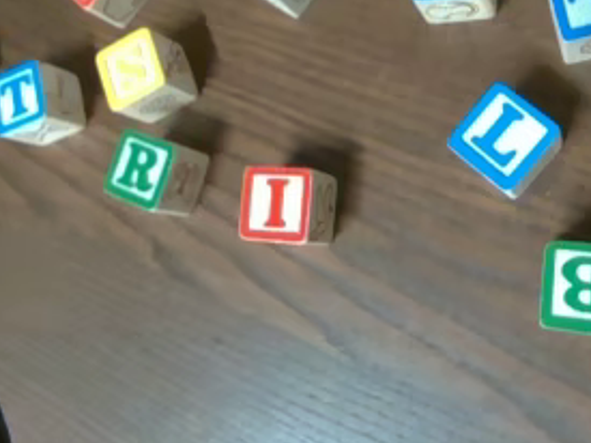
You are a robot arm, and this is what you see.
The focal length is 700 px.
Input: Depth to point (293, 321), please. (in cm)
Output: ~30.7 cm.
Input: Measure how far point (151, 102) and point (293, 321) are from each other. (in cm)
Output: ~11.7 cm.
Input: please estimate depth for point (499, 213)
(in cm)
Output: ~27.5 cm.
